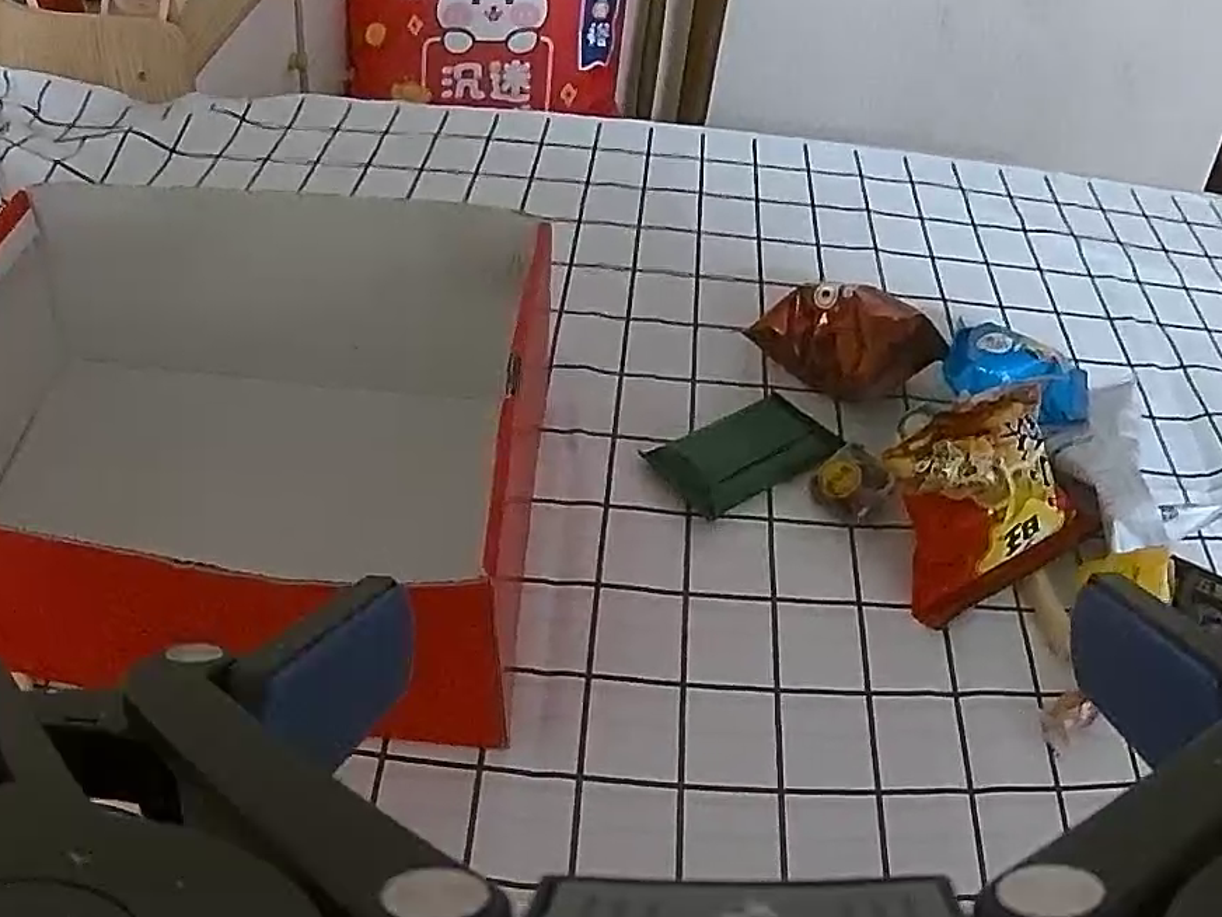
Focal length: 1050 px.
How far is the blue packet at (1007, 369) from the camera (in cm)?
57.9
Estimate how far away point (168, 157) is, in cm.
65.6
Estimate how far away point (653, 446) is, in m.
0.52
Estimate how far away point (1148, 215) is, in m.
0.78
